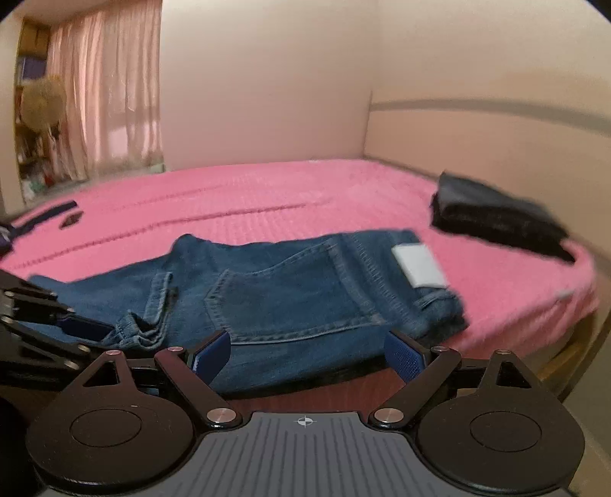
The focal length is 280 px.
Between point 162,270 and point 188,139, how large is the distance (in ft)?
4.336

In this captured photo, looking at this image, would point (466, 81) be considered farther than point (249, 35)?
No

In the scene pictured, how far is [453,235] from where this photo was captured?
0.460m

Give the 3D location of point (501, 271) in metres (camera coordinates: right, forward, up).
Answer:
(0.289, 0.353, -0.009)

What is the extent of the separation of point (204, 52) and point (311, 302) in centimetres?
156.4

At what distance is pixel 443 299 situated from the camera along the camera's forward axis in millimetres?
244

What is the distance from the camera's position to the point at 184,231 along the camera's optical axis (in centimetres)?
50.5

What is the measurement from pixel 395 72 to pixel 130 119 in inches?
75.43

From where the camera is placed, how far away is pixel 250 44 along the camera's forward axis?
1.176 meters

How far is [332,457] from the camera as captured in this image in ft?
0.153

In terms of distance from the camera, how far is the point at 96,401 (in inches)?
2.06

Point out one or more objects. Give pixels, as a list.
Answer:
- dark strap (46,216)

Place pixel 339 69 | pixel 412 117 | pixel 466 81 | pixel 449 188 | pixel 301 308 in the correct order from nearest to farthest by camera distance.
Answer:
pixel 301 308
pixel 449 188
pixel 466 81
pixel 412 117
pixel 339 69

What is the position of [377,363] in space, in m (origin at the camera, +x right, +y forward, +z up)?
(0.056, 0.212, -0.077)

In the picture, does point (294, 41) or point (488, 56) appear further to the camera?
point (294, 41)

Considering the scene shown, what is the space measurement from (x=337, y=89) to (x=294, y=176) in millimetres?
808

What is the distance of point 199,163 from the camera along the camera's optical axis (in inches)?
56.10

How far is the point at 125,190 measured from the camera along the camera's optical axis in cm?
98.5
